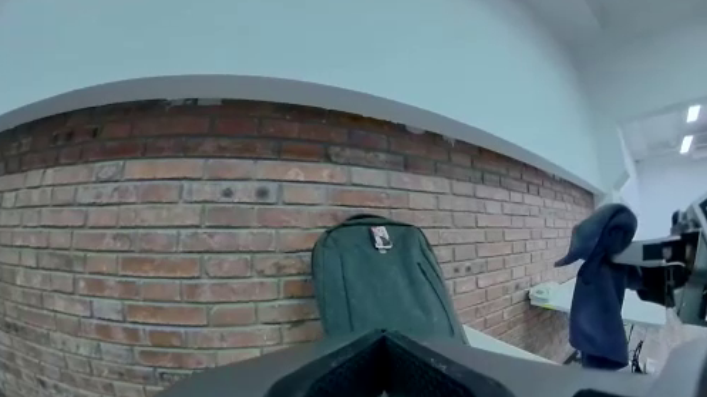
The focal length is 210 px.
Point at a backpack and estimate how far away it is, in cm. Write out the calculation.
Location: (376, 272)
Endpoints: (312, 273), (443, 280)
Apparent size = sqrt((443 - 312)**2 + (280 - 273)**2) = 131 px
True size ~ 27.4 cm
Depth = focal length * true size / apparent size = 210 * 27.4 / 131 = 43.9 cm
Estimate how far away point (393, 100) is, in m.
0.484
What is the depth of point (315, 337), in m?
0.513
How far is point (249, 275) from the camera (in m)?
0.462
